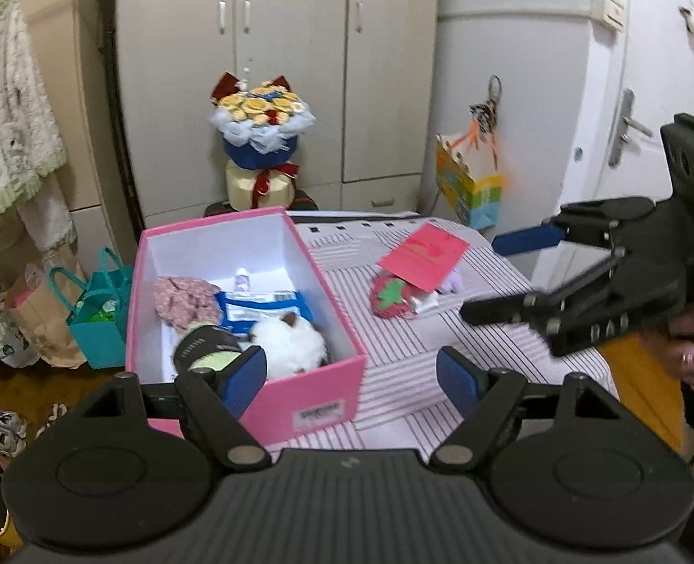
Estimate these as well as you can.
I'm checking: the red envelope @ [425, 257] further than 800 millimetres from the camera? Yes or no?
No.
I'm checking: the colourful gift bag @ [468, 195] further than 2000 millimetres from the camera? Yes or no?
No.
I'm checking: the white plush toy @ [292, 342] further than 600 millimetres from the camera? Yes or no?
No.
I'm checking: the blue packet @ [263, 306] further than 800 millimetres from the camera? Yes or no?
No.
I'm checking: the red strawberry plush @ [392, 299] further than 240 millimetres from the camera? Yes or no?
Yes.
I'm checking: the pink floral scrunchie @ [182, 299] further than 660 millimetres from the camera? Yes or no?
No.
